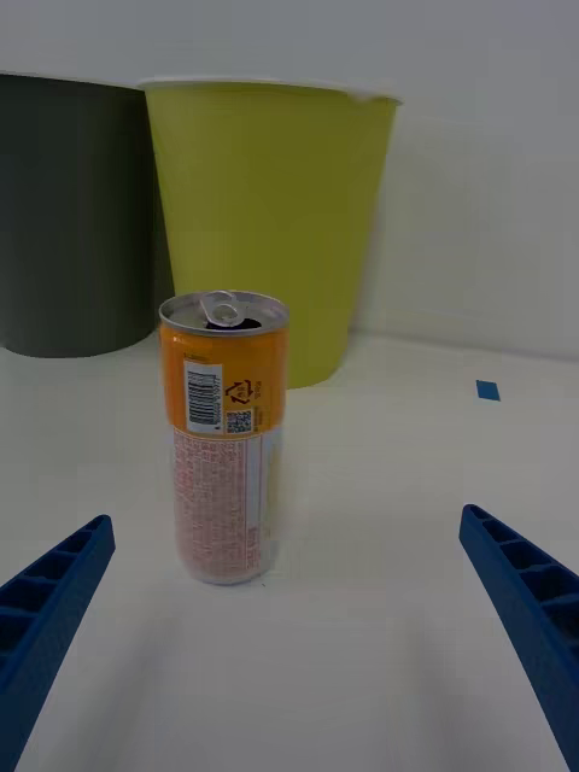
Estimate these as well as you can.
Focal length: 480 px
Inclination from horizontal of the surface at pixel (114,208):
82°
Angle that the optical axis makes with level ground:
27°
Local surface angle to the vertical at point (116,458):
90°
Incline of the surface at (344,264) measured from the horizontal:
84°
